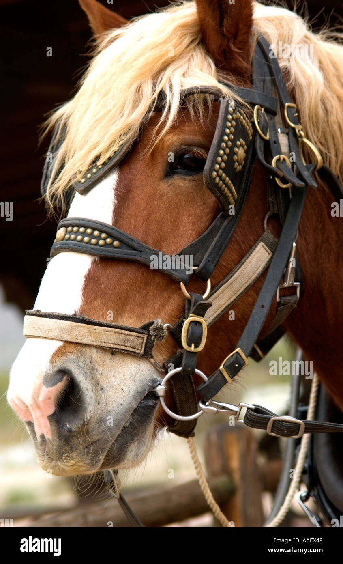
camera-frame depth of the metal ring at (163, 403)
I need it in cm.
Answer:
109.4 centimeters
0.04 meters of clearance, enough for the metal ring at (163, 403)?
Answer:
no
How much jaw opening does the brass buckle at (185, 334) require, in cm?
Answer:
3.5 centimeters
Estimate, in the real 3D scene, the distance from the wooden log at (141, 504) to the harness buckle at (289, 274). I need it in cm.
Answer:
103.3 centimeters
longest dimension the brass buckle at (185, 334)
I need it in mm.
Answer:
51 millimeters
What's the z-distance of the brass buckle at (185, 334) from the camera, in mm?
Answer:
1096 millimeters
